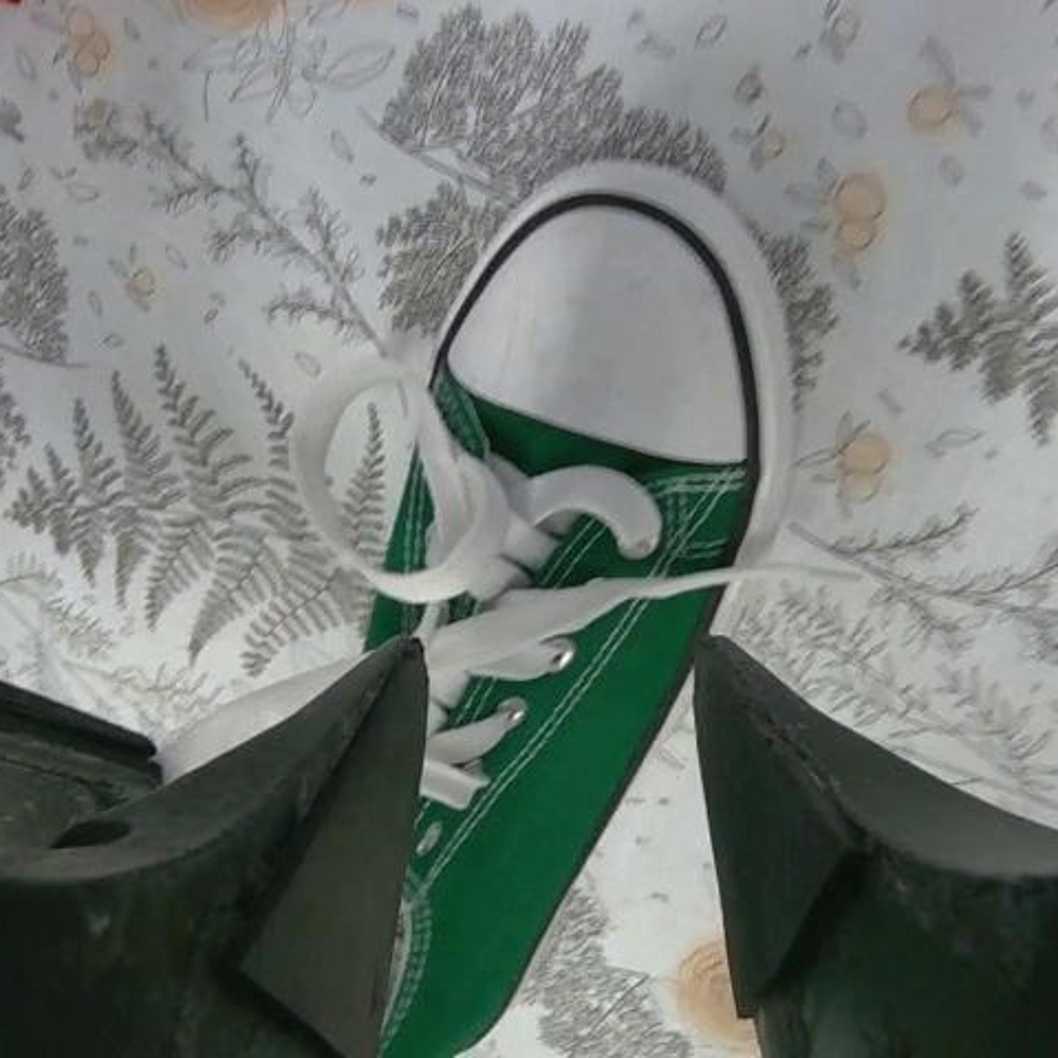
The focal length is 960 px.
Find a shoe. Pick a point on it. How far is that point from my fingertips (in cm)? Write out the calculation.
Where the fingertips would meet: at (557, 657), depth ≈ 14.9 cm
Shoe: at (596, 494), depth ≈ 20.8 cm
Ahead = object depth − fingertip depth = 20.8 − 14.9 = 5.9 cm
Right of the fingertips ≈ 0.8 cm
Down from the fingertips ≈ -2.8 cm
Straight-line distance = √(ahead² + right² + down²) = √(5.9² + 0.8² + (-2.8)²) = 6.6 cm
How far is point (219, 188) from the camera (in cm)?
26.7
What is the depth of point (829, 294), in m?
0.228
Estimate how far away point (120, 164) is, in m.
0.274
